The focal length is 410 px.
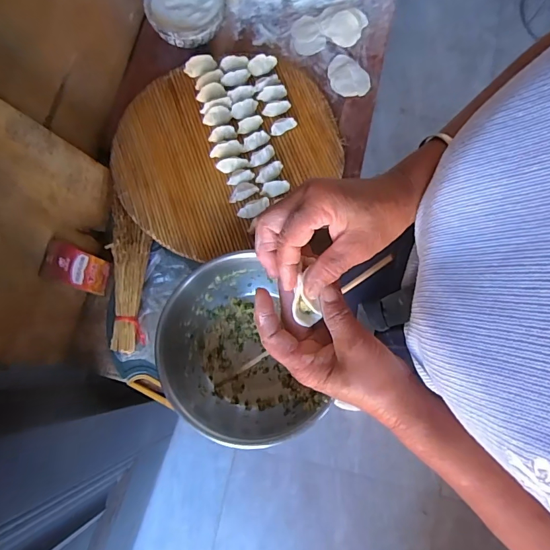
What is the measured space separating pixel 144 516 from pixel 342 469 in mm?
570

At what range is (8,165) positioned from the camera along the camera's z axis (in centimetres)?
54.9

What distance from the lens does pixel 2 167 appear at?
54.2cm

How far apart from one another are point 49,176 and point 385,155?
107.7 centimetres

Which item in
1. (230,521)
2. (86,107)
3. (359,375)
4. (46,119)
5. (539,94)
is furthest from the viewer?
(230,521)

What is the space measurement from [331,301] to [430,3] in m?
1.645

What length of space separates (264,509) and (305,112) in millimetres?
1024

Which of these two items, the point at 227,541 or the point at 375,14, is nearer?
the point at 375,14

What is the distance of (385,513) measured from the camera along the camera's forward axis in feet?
3.805

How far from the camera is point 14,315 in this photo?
58.9 cm

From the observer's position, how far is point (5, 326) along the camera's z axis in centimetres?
57.9

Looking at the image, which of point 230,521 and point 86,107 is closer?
point 86,107

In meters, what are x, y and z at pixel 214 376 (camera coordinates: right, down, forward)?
(-0.100, 0.167, 0.670)

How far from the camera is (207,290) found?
657 mm

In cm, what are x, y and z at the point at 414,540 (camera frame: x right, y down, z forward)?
(38.9, 74.2, 113.8)

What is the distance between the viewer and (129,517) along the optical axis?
108.3 cm

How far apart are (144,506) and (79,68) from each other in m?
1.096

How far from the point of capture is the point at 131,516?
3.592ft

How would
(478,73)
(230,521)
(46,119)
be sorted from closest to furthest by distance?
(46,119), (230,521), (478,73)

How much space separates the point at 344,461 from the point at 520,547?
882 mm

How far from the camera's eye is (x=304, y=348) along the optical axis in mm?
319

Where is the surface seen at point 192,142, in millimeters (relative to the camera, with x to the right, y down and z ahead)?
(-149, -240, 738)

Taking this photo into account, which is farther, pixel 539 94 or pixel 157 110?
pixel 157 110
